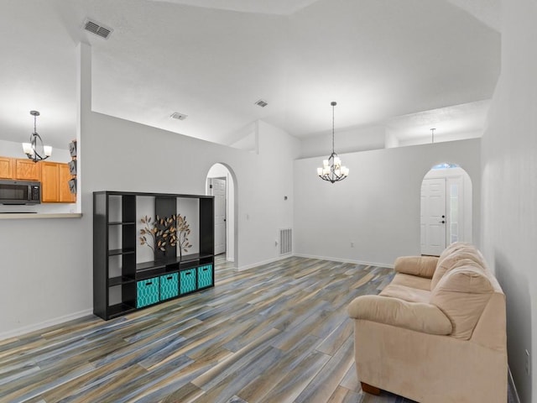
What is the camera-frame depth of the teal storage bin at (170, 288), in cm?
389.5
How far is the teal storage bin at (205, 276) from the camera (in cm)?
443.8
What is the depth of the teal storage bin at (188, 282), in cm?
415.2
